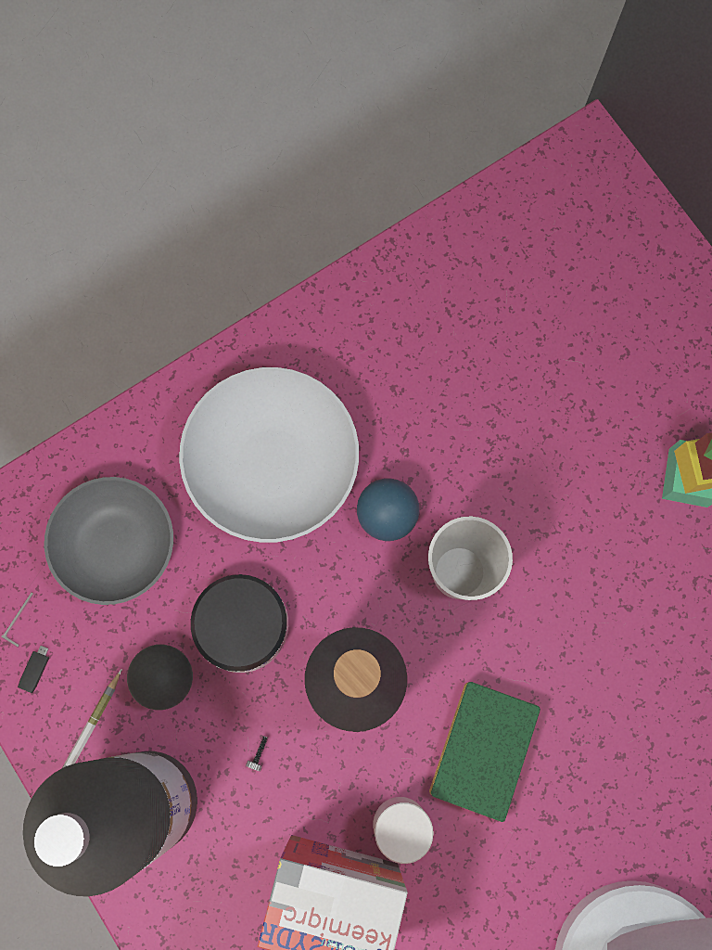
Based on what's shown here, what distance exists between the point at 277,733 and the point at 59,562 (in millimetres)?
248

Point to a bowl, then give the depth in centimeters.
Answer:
(269, 455), 105.8 centimeters

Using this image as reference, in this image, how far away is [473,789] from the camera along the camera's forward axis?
97.4 cm

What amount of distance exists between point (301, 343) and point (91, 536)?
0.877 ft

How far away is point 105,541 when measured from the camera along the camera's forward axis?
104.0 centimetres

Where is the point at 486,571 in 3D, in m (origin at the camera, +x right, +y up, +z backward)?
(0.118, -0.087, -1.025)

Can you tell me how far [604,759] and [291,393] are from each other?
433 mm

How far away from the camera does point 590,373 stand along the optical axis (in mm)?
1081

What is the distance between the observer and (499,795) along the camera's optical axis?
3.193 ft

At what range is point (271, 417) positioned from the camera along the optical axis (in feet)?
3.490

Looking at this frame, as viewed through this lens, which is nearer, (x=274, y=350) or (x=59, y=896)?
(x=274, y=350)

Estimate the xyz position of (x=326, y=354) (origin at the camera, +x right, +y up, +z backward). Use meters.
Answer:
(-0.028, 0.115, -1.083)

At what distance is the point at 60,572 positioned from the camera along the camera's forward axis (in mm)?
1012

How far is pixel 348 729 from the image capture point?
0.826m

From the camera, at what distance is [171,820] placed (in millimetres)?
853

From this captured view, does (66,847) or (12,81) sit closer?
(66,847)

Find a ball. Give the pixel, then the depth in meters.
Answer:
(159, 677), 0.963 meters

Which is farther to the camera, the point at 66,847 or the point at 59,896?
the point at 59,896

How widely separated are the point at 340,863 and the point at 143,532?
0.346 metres
